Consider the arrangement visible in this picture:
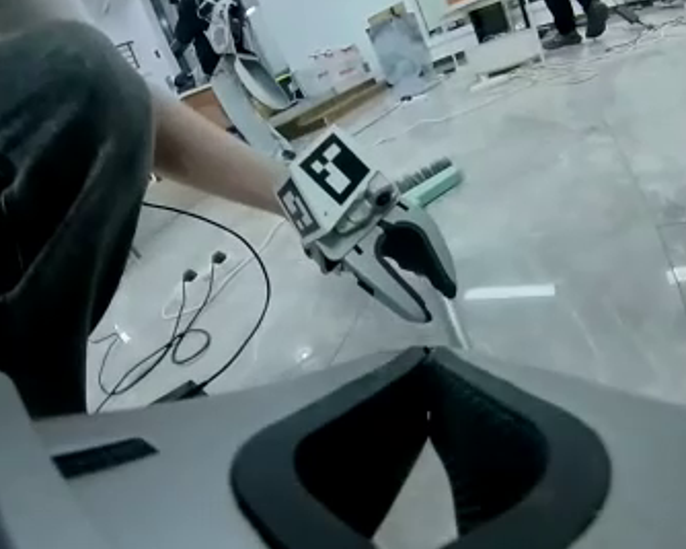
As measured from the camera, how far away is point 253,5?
4.367 metres

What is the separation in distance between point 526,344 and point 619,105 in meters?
0.705

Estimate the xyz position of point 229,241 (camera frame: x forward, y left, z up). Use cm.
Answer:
(109.1, 39.3, 10.1)

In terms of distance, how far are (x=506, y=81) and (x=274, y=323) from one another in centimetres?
141.5

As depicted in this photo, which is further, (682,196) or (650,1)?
(650,1)

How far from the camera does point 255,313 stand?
2.073 feet

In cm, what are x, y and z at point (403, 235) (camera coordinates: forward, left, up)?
(32.3, -6.3, 4.0)

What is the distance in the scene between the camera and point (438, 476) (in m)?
0.262

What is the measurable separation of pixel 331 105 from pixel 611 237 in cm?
338.9

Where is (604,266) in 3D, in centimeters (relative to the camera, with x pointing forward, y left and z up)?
(28.5, -29.9, -0.7)

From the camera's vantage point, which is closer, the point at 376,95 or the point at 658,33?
the point at 658,33

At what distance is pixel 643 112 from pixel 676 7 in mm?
2872

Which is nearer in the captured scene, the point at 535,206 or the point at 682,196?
the point at 682,196

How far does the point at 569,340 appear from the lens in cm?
26.3

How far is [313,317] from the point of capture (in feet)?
1.732

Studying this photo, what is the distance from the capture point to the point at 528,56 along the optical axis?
114.5 centimetres

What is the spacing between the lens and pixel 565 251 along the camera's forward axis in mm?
334

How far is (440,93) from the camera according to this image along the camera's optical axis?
5.155ft

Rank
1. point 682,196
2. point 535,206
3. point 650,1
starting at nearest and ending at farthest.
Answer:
point 682,196 → point 535,206 → point 650,1

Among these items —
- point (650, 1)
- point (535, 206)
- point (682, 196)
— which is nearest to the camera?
point (682, 196)

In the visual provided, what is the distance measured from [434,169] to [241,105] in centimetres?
159.1

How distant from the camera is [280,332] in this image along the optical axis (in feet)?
1.781

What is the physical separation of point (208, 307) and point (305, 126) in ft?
8.602
